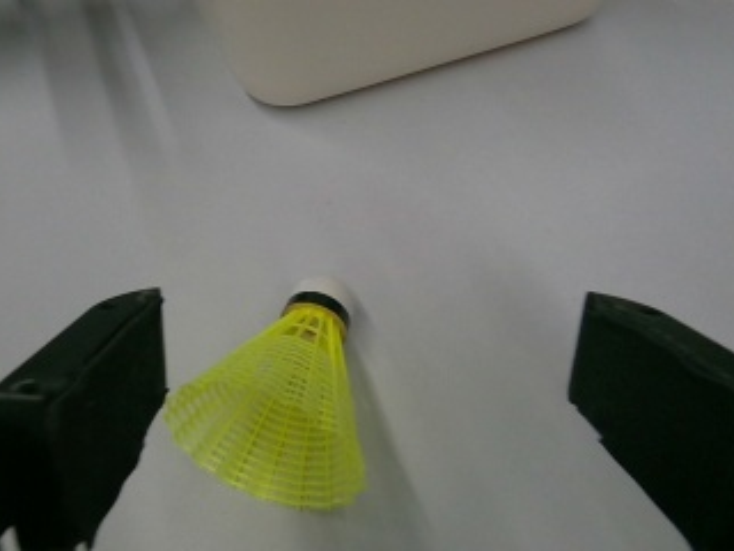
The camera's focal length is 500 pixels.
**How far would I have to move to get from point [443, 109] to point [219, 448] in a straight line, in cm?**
21.6 centimeters

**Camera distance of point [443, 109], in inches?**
11.3 inches

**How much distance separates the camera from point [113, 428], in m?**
0.072 meters

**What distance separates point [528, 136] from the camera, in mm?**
278 millimeters

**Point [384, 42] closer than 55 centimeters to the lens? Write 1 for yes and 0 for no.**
1

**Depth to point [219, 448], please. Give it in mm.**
170 millimeters

